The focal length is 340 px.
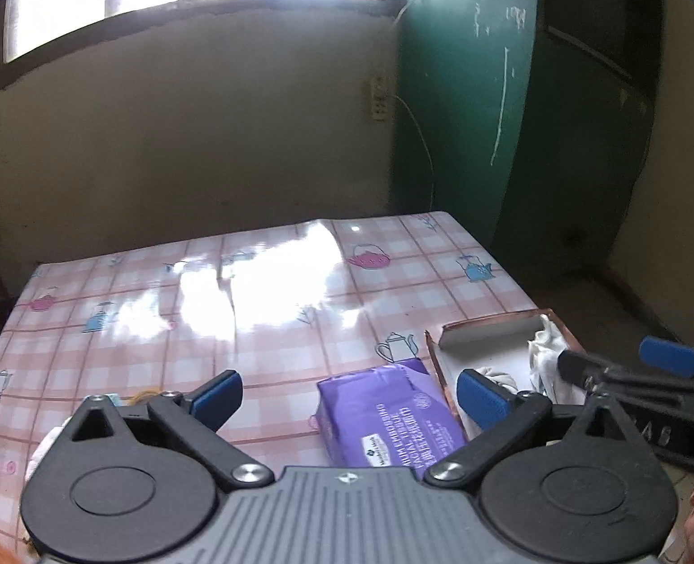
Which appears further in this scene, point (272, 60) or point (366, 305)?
point (272, 60)

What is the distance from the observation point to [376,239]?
0.562 metres

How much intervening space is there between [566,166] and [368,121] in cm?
66.9

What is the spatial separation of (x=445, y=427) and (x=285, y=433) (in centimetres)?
15.1

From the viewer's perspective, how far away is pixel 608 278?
1.130 metres

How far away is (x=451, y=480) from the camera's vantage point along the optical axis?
0.183 feet

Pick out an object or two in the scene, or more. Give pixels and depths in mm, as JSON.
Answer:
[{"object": "box", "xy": [486, 328], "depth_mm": 375}]

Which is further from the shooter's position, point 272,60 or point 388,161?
point 388,161

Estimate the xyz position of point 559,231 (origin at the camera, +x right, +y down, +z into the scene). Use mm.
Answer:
(642, -161, 866)

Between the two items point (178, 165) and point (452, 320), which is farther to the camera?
point (178, 165)

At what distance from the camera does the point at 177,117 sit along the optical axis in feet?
2.766

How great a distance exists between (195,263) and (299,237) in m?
0.178

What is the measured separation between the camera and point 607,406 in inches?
2.83

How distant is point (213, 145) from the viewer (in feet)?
3.095

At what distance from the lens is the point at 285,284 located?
0.464 meters

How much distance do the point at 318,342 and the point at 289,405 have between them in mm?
90

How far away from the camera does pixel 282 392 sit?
0.330 meters

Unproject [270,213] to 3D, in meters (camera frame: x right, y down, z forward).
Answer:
(-0.271, -0.243, 1.165)
